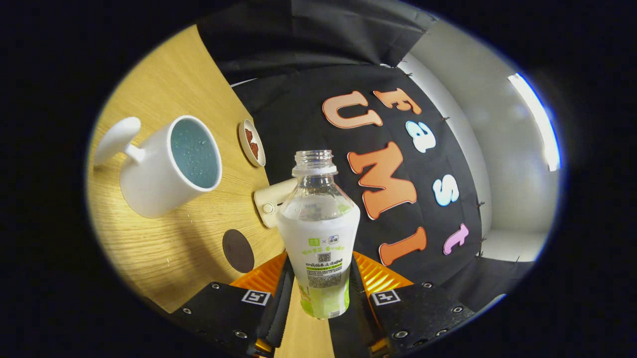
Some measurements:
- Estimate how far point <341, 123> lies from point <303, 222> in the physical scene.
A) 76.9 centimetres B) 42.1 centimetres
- A)
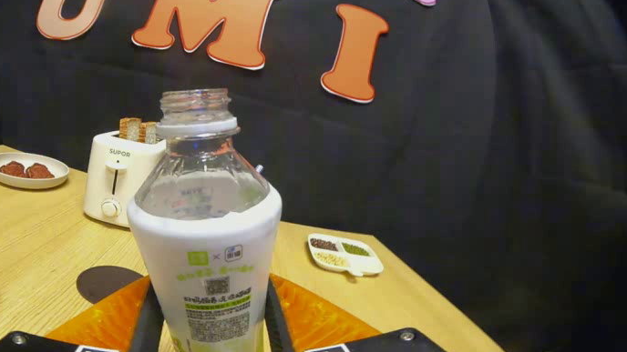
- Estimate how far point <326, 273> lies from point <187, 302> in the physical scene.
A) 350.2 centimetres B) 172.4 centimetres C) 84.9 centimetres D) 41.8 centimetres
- D)
